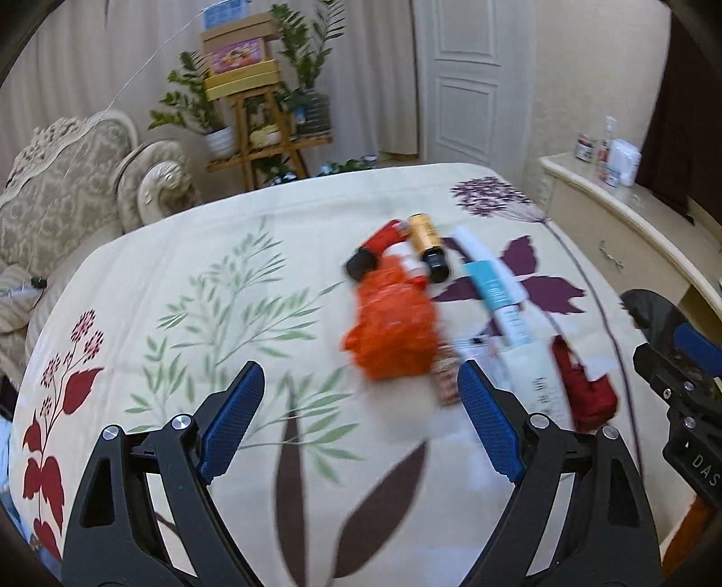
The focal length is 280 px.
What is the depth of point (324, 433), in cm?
14.2
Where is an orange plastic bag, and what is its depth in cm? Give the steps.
Location: (392, 339)
Endpoints: (358, 311), (435, 332)
Span in pixels = √((435 − 358)² + (332 − 311)²) = 80 px
Actual span ≈ 4.4 cm
Depth = focal length × actual span / span in pixels = 280 × 4.4 / 80 = 15.4 cm
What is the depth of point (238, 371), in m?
0.173
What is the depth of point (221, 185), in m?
1.319
